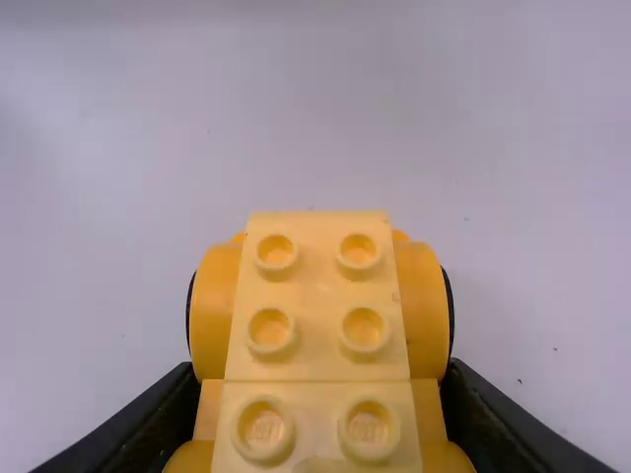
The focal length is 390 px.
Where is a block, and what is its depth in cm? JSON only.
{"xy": [316, 315], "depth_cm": 6.9}
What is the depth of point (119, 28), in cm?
22.3
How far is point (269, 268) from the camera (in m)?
0.072
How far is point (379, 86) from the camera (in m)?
0.181
